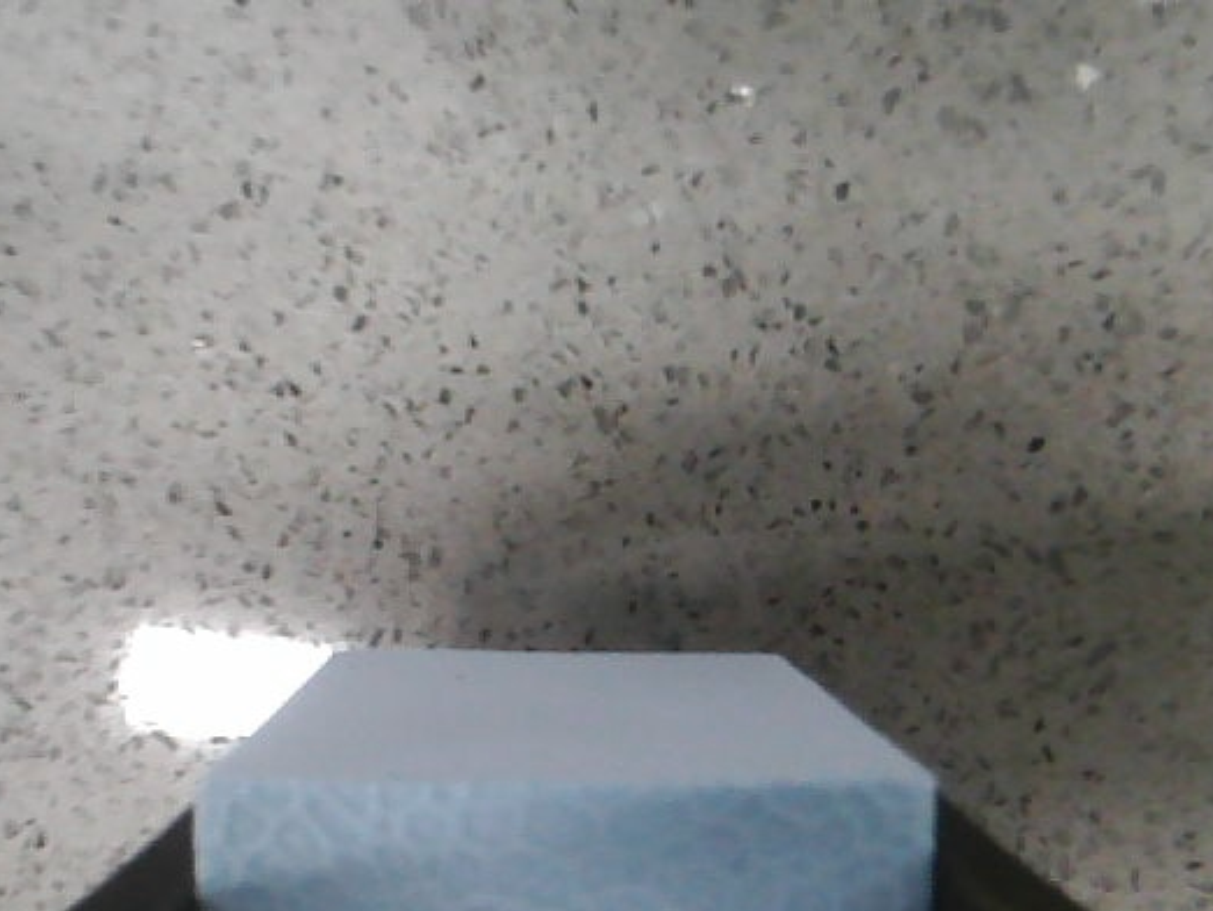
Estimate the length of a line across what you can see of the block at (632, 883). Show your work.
Physical size: about 5.8 cm
Edges: (196, 883), (930, 883)
Size in pixels = 930 - 196 = 734 px
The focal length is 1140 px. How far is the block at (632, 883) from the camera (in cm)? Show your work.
Distance = focal length * physical size / size in pixels = 1140 * 5.8 / 734 = 9.0 cm
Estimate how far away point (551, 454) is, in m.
0.172
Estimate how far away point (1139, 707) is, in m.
0.168
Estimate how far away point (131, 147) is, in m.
0.173
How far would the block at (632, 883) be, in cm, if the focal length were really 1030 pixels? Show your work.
Distance = focal length * physical size / size in pixels = 1030 * 5.8 / 734 = 8.1 cm
